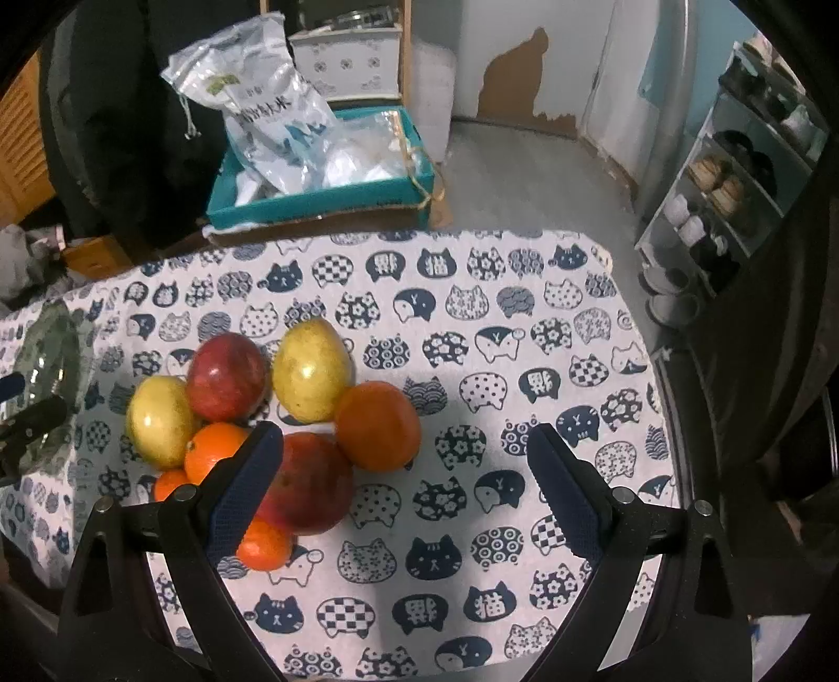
Q1. If the photo is rotated 180 degrees, on which side of the red apple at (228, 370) does the large orange at (377, 422) appear, left or right?
[A] left
[B] right
A1. A

Q2. Of the large orange at (377, 422) or the red apple, which would a right-moving sweep hit last?
[A] the red apple
[B] the large orange
A2. B

